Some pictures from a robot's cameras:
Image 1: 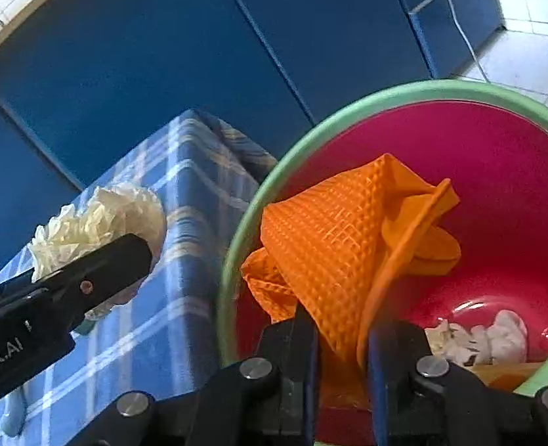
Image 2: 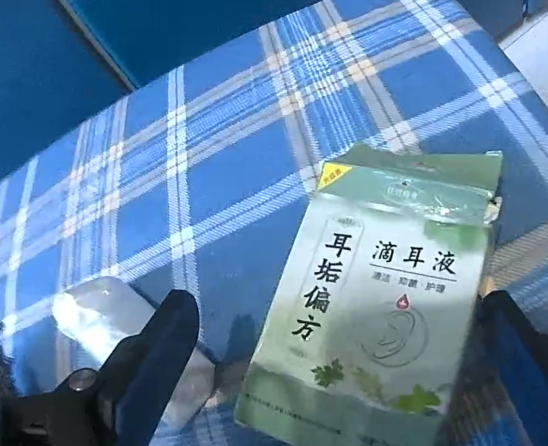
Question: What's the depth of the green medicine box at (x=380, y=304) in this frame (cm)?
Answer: about 10.2 centimeters

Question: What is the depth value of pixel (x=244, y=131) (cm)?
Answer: about 19.3 centimeters

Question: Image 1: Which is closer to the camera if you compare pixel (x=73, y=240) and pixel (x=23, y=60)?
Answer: pixel (x=73, y=240)

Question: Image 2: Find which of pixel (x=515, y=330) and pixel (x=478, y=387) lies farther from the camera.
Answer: pixel (x=478, y=387)

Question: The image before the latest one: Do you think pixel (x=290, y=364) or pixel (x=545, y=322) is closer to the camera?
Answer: pixel (x=290, y=364)

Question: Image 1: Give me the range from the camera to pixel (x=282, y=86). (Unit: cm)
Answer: about 82.0 centimeters

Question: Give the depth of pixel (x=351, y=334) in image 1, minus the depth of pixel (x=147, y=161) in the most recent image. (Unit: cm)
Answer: -11.6 centimeters

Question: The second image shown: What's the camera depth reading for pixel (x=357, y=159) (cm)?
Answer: about 12.7 centimeters

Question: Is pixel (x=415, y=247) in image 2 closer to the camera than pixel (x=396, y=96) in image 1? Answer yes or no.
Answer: yes

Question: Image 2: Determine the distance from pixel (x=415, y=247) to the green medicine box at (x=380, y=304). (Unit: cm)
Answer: about 1.8 centimeters

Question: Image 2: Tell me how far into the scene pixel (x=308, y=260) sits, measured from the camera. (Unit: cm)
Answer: about 11.6 centimeters

